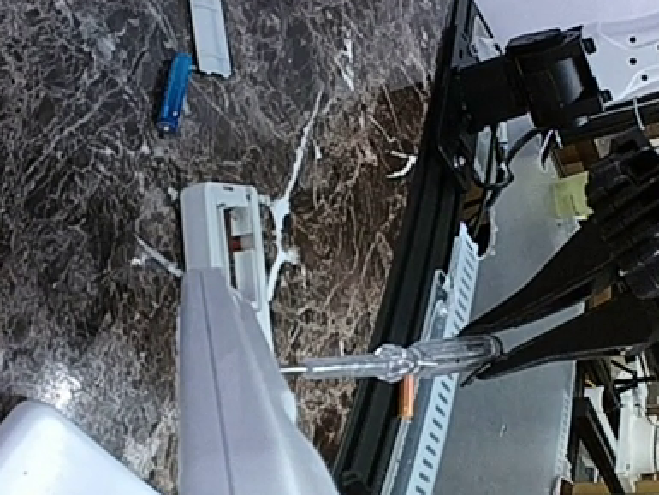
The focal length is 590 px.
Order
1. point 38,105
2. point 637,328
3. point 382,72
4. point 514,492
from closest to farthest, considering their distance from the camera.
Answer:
point 637,328 → point 38,105 → point 382,72 → point 514,492

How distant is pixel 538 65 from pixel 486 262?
0.193 metres

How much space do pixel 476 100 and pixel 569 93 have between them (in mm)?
93

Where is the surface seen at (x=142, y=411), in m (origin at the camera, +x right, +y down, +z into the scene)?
(-0.078, 0.072, 0.237)

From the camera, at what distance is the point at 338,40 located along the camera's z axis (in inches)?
16.12

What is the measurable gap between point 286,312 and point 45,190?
0.152 m

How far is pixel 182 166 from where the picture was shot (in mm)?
275

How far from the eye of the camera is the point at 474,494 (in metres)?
0.485

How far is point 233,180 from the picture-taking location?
302 millimetres

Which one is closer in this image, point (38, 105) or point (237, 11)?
point (38, 105)

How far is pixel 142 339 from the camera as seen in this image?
9.55 inches

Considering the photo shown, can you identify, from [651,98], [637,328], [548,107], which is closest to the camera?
[637,328]

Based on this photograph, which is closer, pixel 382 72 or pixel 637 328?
pixel 637 328

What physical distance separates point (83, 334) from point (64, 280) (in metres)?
0.023

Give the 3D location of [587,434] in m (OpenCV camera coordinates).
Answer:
(0.395, 0.286, 0.810)

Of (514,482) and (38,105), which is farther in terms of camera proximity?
(514,482)

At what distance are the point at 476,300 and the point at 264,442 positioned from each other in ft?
1.577

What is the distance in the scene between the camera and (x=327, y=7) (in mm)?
406

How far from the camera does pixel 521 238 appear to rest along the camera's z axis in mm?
664

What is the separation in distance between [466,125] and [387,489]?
0.333 metres

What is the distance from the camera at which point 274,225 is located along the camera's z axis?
0.324 meters

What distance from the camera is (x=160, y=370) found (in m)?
0.248

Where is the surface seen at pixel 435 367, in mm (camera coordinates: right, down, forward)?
(41, 46, 220)
